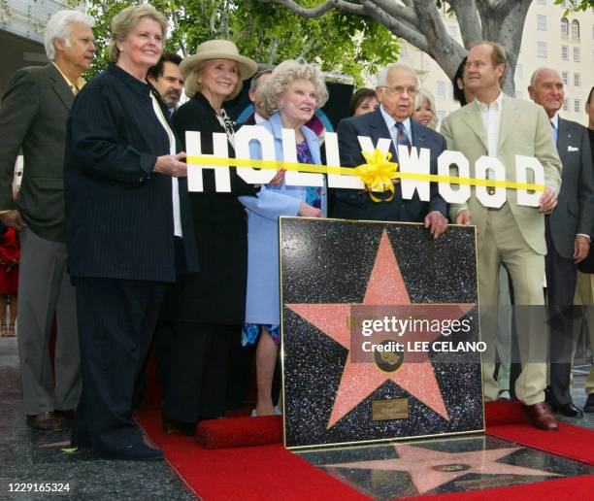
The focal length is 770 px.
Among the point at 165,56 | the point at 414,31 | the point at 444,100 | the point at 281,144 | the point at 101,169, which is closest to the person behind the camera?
the point at 101,169

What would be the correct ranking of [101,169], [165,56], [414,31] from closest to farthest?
[101,169], [165,56], [414,31]

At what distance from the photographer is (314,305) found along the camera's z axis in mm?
3758

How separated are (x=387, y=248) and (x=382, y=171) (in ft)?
1.30

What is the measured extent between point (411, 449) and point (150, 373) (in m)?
2.02

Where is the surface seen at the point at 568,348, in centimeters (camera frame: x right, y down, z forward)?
(172, 62, 492)

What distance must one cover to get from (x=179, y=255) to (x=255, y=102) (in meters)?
1.56

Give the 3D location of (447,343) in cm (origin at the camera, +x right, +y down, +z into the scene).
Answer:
(79, 49, 407)

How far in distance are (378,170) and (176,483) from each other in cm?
181

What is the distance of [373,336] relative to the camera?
12.7 feet

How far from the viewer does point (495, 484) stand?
3.03m

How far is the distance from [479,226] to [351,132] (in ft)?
3.13

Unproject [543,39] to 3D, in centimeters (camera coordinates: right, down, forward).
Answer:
(1720, -1476, 5416)

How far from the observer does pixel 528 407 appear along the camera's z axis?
429cm

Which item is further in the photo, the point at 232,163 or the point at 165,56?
the point at 165,56

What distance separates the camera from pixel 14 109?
4.24m

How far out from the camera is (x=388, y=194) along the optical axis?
4.21m

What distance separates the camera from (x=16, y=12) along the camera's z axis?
17750mm

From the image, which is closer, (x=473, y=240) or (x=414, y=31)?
(x=473, y=240)

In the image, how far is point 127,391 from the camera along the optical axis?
3.45 meters

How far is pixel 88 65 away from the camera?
4.63m

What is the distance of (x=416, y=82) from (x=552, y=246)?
141cm

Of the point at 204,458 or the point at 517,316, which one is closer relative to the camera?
the point at 204,458
